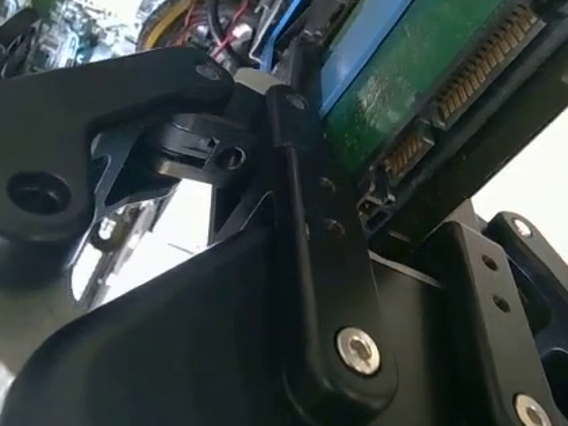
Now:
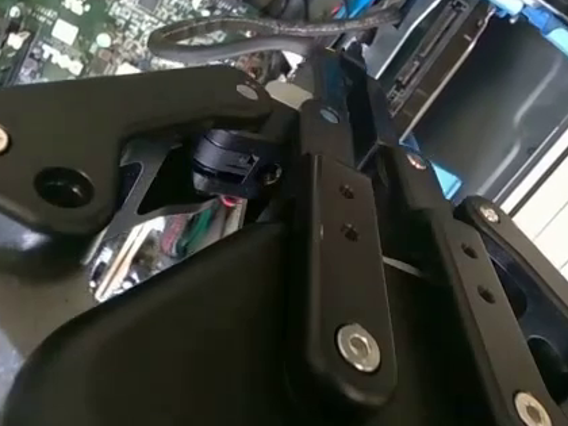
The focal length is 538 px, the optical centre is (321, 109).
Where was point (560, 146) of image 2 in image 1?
hidden
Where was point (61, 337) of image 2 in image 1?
on the gripper
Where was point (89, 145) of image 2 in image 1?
on the gripper
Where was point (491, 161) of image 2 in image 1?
hidden
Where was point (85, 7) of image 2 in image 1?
out of view
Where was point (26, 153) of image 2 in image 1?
on the gripper
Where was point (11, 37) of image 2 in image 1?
out of view
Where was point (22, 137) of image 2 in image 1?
on the gripper
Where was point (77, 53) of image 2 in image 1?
out of view
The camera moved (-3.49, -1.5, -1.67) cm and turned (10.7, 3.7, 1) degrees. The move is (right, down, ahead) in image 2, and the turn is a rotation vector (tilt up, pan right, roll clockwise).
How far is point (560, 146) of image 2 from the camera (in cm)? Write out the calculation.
In image 1: hidden, so can't triangulate
Depth ≈ 20.5 cm
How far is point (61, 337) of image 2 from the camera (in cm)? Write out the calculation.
In image 1: it moves with the camera, so can't triangulate
Depth ≈ 5.8 cm
